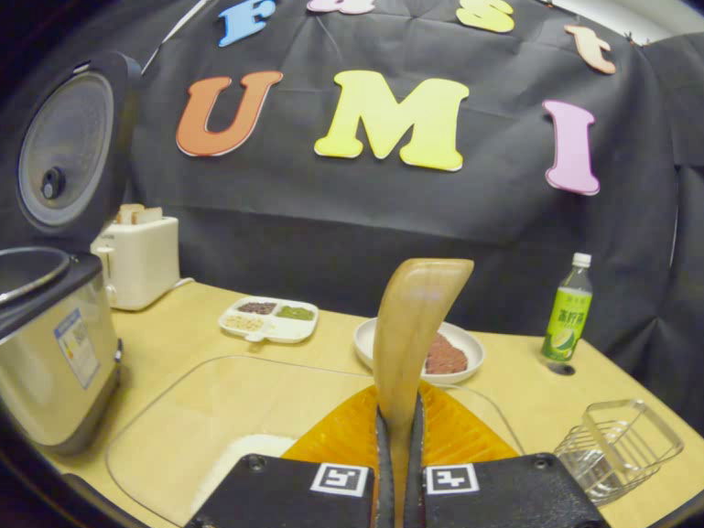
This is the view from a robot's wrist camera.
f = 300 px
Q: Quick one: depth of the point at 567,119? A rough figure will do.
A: Close to 53 cm.
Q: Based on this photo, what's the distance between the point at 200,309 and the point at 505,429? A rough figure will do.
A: About 52 cm apart.
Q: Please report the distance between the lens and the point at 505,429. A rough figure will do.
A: Estimated at 24 cm.
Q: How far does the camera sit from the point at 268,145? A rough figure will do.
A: Depth: 65 cm.
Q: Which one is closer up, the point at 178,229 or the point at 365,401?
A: The nearer one is the point at 365,401.
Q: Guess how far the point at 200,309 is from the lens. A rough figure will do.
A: Roughly 49 cm.
